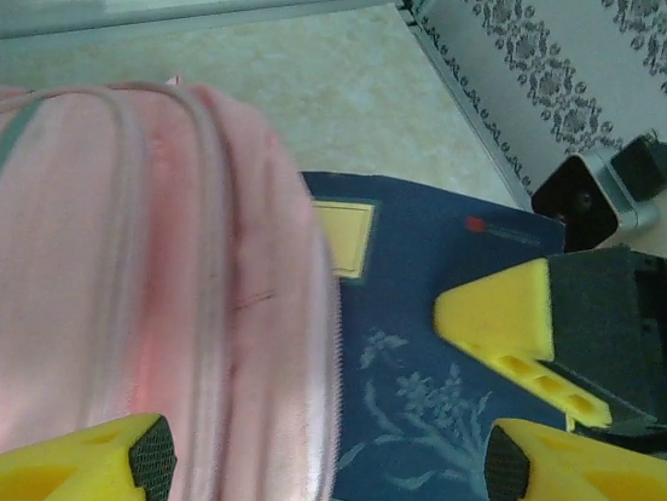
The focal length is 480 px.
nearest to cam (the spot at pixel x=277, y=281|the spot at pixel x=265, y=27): spot at pixel x=277, y=281
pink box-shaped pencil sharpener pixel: pink box-shaped pencil sharpener not visible
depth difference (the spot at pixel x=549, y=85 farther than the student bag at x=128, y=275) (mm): 478
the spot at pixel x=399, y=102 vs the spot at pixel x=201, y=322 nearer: spot at pixel x=201, y=322
